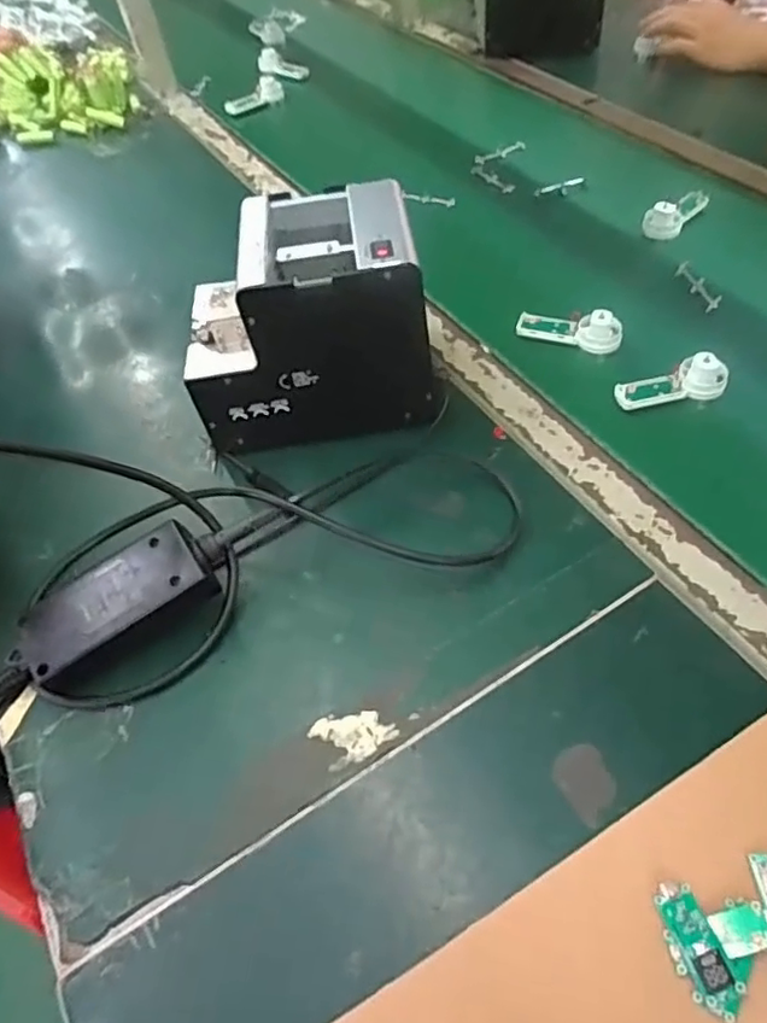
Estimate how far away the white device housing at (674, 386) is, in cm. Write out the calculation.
Edges: (621, 409), (727, 367)
Real size ≈ 9.5 cm
Apparent size = sqrt((727 - 621)^2 + (409 - 367)^2) = 114 px
Focal length ≈ 690 px
Distance from the camera = focal length * real size / apparent size = 690 * 9.5 / 114 = 57.5 cm
